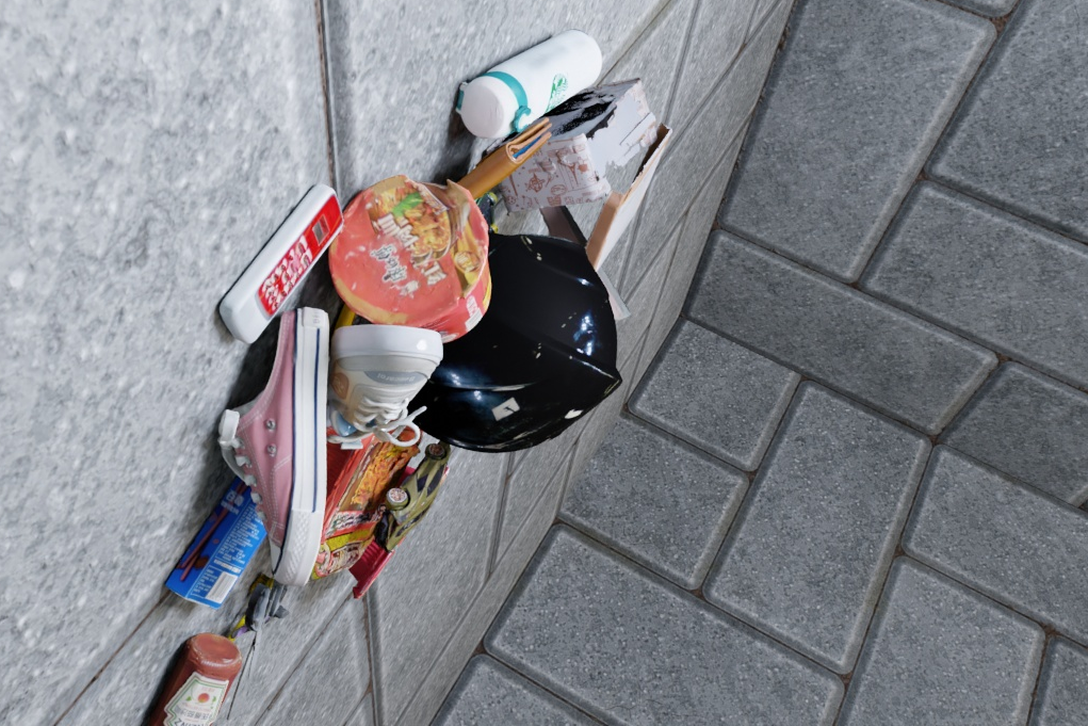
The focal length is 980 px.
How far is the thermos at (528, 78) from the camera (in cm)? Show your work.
Edge pixels: (463, 123), (599, 47)
Real size parallel to the image plane ~ 16.0 cm
Size in pixels = sqrt((599 - 463)**2 + (123 - 47)**2) = 156 px
Depth = focal length * real size / size in pixels = 980 * 16.0 / 156 = 100.5 cm
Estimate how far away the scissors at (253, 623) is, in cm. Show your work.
Edge pixels: (286, 586), (225, 720)
Real size parallel to the image plane ~ 15.5 cm
Size in pixels = sqrt((286 - 225)**2 + (720 - 586)**2) = 147 px
Depth = focal length * real size / size in pixels = 980 * 15.5 / 147 = 103.3 cm
